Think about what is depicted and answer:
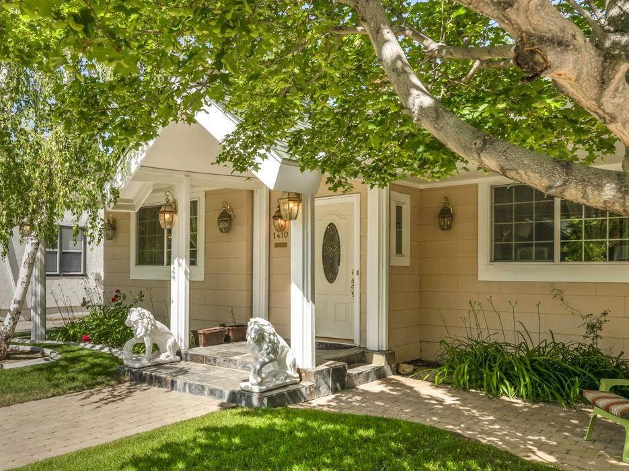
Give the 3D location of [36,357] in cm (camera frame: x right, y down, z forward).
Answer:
(-502, 222, 940)

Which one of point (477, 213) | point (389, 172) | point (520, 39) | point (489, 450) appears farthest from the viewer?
point (477, 213)

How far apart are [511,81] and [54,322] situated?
1427 cm

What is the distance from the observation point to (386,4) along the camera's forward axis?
553 centimetres

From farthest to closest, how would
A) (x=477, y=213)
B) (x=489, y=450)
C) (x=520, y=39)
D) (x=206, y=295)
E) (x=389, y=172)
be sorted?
1. (x=206, y=295)
2. (x=477, y=213)
3. (x=389, y=172)
4. (x=489, y=450)
5. (x=520, y=39)

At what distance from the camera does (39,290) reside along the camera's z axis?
37.3 feet

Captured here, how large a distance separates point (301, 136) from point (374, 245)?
2840 mm

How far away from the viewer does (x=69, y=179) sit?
754cm

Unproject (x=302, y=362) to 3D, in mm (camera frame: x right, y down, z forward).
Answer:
(-209, 1763, 7565)

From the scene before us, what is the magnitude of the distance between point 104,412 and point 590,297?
6770 millimetres

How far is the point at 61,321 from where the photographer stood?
15.1m

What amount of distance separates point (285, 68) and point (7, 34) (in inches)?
91.8

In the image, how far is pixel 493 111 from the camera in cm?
499

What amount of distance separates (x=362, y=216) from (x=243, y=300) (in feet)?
9.61

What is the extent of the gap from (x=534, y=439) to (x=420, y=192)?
4.86 m

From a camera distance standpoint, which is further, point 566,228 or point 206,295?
point 206,295

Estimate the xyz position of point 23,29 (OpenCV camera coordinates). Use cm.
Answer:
(-264, -184, 489)

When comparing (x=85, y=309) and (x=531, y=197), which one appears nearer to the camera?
(x=531, y=197)

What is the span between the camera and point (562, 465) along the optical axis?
5.01 meters

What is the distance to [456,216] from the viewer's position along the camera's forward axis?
30.9ft

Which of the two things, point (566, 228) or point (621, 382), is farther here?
point (566, 228)

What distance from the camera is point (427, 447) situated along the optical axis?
5213 mm

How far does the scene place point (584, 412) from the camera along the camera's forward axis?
7025mm
